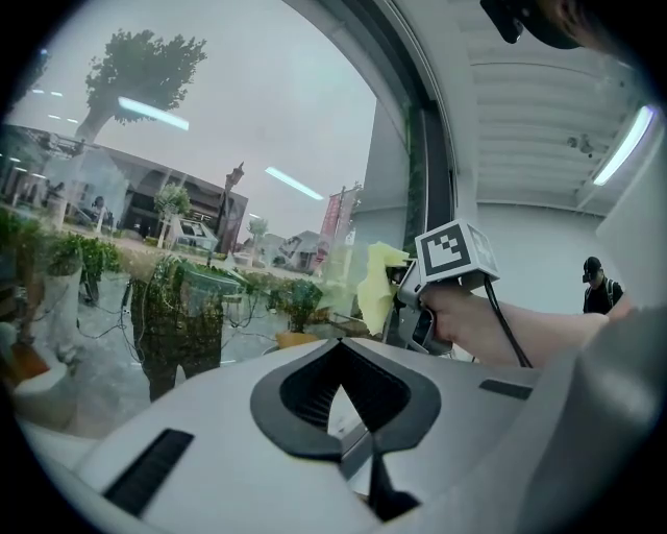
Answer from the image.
how far between the surface at (430, 264) and the cloth seen at (376, 284)
Measure in m. Reply in plain English.
A string stretched from the surface at (430, 264) to the cloth seen at (376, 284) would measure 0.132 m.
depth of the cloth seen at (376, 284)
Measure in m. Reply in plain English.
The camera sees the cloth seen at (376, 284) at a depth of 0.293 m.
The surface at (462, 160) is how far from the camera in m? Reply in plain English.
Measured from the camera, the surface at (462, 160) is 1.187 m away.
How far back from the lens is the surface at (450, 260) in m? Reply in plain English.
Judging by eye, the surface at (450, 260) is 0.152 m from the camera.
Say which is nearer to the lens: the surface at (412, 200) or the surface at (430, 264). Reply in plain English.
Checking the surface at (412, 200) against the surface at (430, 264), the one with less depth is the surface at (430, 264).
